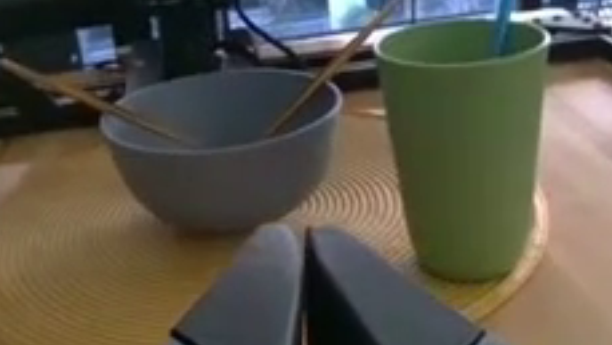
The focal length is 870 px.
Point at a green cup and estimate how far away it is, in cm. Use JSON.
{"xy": [463, 94], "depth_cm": 39.9}
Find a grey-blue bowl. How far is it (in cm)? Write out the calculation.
Pixel: (225, 185)
Opposite edges: (110, 151), (330, 151)
Size in pixels = 330 - 110 = 220 px
Physical size ≈ 12.7 cm
Distance = focal length · physical size / size in pixels = 870 · 12.7 / 220 = 50.2 cm
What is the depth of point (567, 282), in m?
0.442
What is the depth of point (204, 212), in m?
0.495
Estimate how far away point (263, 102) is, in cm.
58.8
